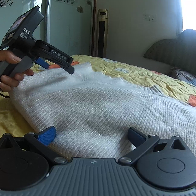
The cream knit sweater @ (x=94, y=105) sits 7.3 inches from the camera.
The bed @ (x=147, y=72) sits 21.6 inches from the camera.
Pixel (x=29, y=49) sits 6.8 inches from the camera.
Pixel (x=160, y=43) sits 42.9 inches from the camera.
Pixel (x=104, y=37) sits 47.8 inches from the camera.
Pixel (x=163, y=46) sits 42.8 inches from the camera.
